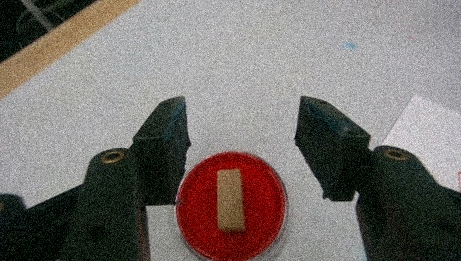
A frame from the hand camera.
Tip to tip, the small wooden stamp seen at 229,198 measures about 0.04 meters.
